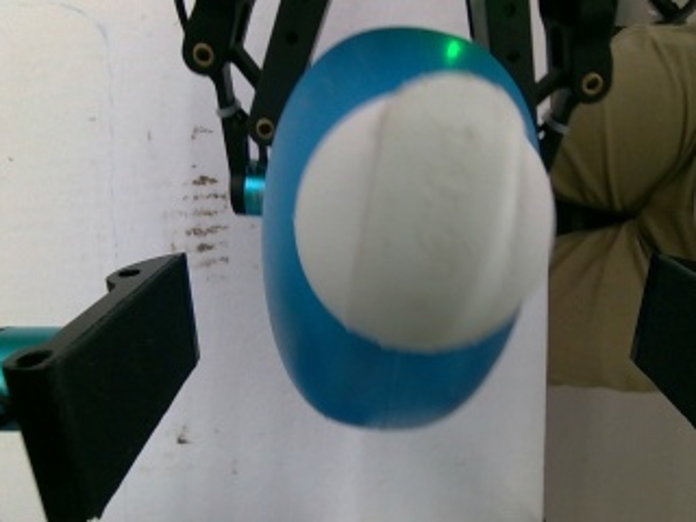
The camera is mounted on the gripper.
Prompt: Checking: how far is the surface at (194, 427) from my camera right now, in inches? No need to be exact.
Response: 13 inches

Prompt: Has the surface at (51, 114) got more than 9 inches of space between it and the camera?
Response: Yes

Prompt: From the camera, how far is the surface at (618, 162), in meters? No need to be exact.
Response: 0.45 meters

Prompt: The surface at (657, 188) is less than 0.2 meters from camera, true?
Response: No

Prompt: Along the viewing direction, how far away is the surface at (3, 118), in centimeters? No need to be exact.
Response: 32 centimeters

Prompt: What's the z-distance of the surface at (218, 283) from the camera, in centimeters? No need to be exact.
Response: 33 centimeters

